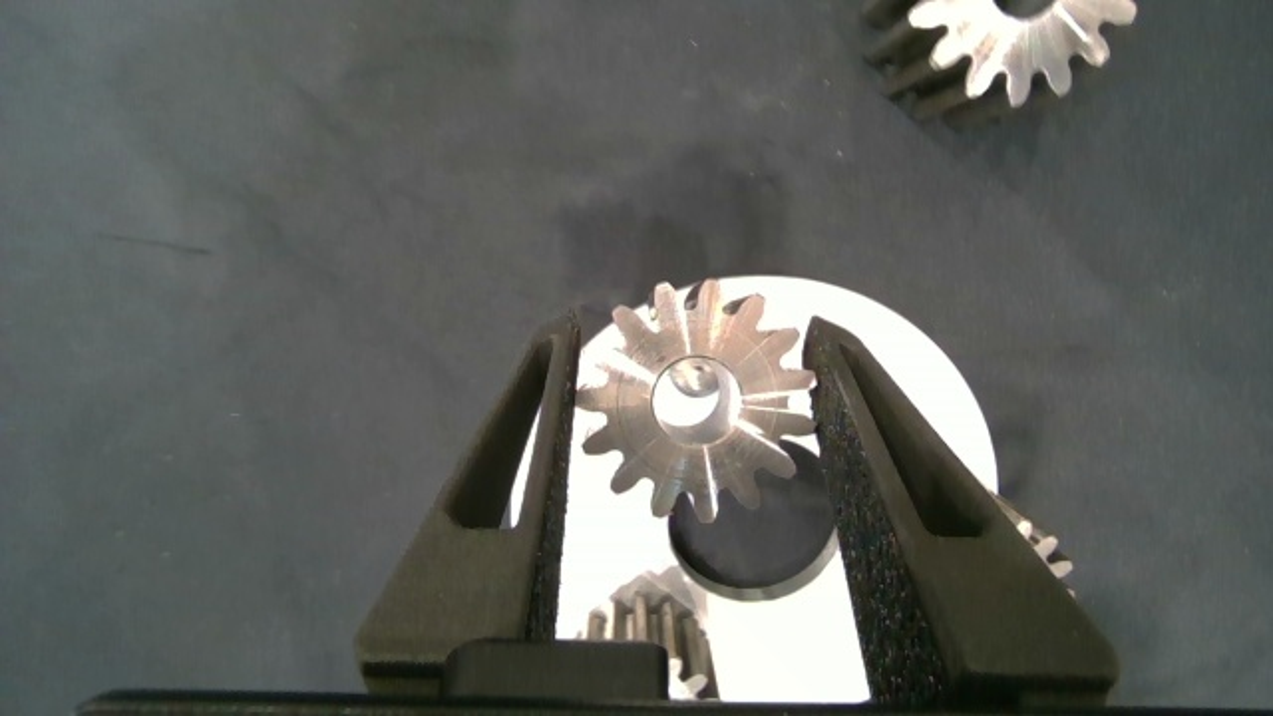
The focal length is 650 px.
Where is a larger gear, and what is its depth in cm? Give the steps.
Location: (691, 398)
Opposite edges: (652, 511), (742, 301)
Size in pixels = √((742 - 652)² + (511 - 301)²) = 228 px
True size ≈ 4.1 cm
Depth = focal length × true size / size in pixels = 650 × 4.1 / 228 = 11.7 cm
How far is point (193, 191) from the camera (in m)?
0.171
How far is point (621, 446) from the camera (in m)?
0.116
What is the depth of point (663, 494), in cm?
11.7
